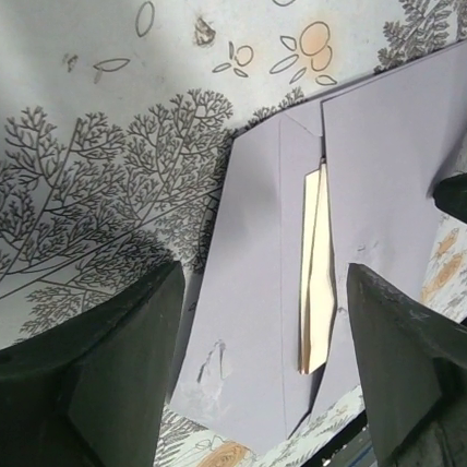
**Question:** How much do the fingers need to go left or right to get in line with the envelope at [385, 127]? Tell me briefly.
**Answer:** About 4.7 centimeters to the right, I think.

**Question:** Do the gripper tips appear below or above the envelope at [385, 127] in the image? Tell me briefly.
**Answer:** In the image, the gripper tips are below the envelope at [385, 127].

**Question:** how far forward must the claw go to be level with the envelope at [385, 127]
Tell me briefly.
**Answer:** About 5.9 centimeters, forward only.

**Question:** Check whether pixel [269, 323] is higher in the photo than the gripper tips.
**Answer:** No.

